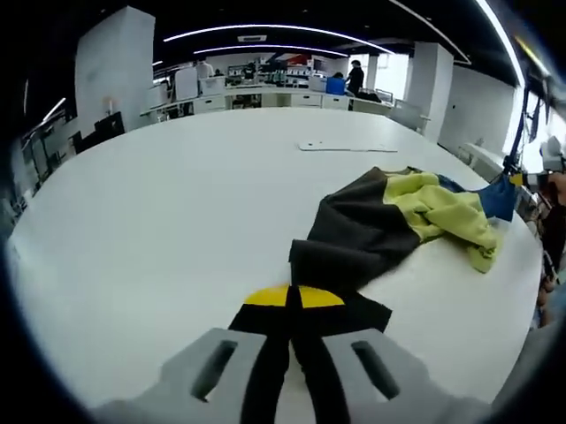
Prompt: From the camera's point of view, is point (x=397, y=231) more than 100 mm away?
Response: yes

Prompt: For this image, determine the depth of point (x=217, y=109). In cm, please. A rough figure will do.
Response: Roughly 172 cm.

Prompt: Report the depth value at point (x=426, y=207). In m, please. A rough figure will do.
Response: It's about 0.21 m away.

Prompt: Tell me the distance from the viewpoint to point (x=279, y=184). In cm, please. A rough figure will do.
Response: Roughly 28 cm.

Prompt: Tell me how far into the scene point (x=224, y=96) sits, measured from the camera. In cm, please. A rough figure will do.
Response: Around 166 cm.

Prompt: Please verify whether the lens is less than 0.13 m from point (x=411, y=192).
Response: no

